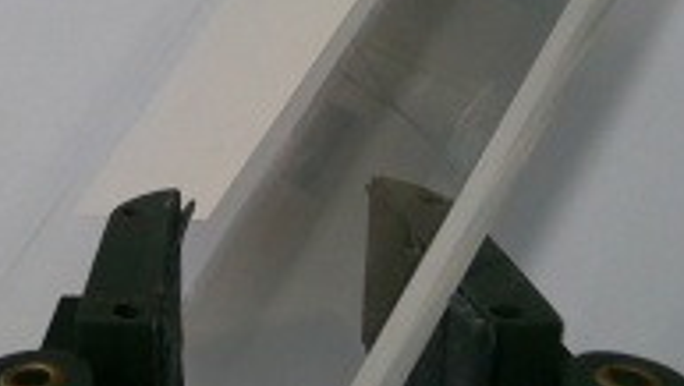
[request] Checking: how far is point (256,380) from my camera right now?
[a] 0.465 m
[b] 0.230 m
[c] 0.057 m
[d] 0.114 m
[reply] [b]
[request] depth from camera for point (448,72)
[a] 0.597 m
[b] 0.273 m
[c] 1.306 m
[d] 2.859 m
[reply] [b]
[request] Need the farther of point (643,33) and point (193,72) from the camera.
[a] point (643,33)
[b] point (193,72)
[reply] [b]
[request] Of point (54,115) and point (650,72), which sits deeper in the scene?
[a] point (650,72)
[b] point (54,115)
[reply] [b]
